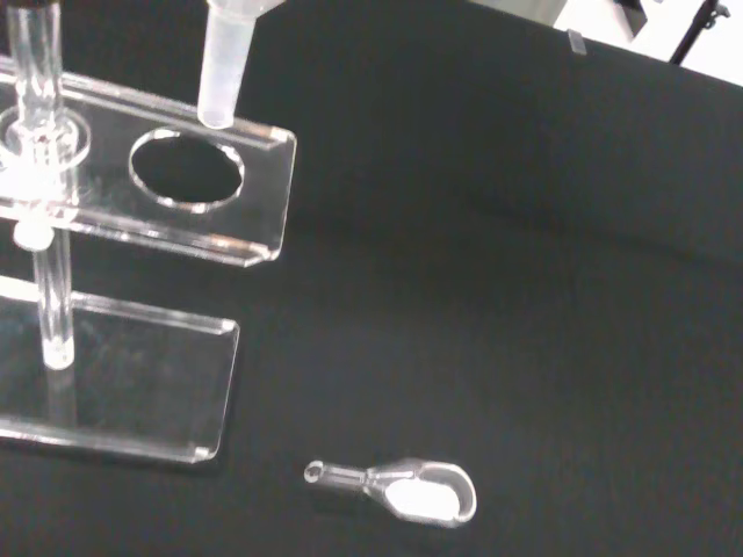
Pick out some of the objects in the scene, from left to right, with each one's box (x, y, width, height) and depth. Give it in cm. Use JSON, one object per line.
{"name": "clear acrylic rack", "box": [0, 3, 296, 460], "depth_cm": 42.3}
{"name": "clear glass tube", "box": [7, 1, 56, 130], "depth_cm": 24.8}
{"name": "clear glass tube", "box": [33, 230, 41, 140], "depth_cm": 33.8}
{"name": "translucent white plastic tube", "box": [197, 0, 87, 129], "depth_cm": 26.5}

